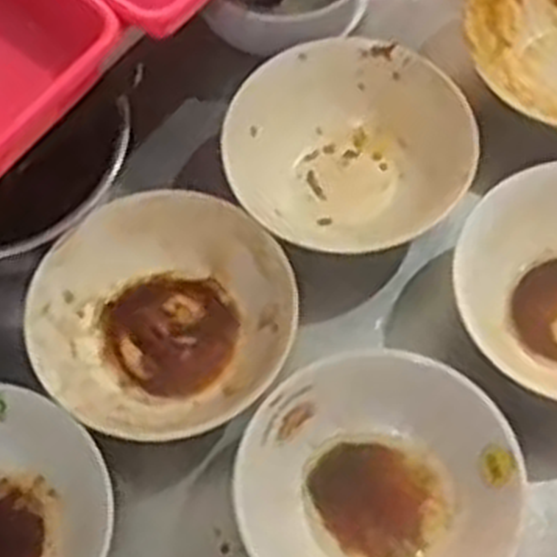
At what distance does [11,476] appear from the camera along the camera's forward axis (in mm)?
627

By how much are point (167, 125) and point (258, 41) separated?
0.289 ft

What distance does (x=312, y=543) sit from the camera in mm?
604

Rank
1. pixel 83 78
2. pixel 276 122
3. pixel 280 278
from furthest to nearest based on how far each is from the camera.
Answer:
1. pixel 276 122
2. pixel 280 278
3. pixel 83 78

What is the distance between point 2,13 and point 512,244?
0.35m

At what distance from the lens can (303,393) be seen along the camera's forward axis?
24.44 inches

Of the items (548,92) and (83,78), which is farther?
(548,92)

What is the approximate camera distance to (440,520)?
2.025 feet

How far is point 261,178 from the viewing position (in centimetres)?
68.9

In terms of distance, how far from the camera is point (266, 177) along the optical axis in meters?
0.69

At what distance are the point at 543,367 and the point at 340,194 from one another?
0.571 feet

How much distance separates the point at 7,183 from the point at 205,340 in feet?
0.60

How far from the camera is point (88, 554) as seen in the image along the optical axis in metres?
0.59

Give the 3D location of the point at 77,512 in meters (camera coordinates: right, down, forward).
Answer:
(-0.114, 0.133, 0.608)

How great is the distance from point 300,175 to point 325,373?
6.31 inches

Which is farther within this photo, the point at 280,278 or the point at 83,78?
the point at 280,278

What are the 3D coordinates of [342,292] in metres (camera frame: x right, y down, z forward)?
(0.042, 0.009, 0.708)

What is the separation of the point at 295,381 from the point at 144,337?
10.8 centimetres

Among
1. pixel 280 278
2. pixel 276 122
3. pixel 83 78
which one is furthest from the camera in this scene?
pixel 276 122

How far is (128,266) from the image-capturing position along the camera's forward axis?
2.228 ft

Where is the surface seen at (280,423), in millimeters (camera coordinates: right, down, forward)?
(1, 83, 610)

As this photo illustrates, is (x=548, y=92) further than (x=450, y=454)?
Yes

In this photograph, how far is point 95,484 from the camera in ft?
1.97
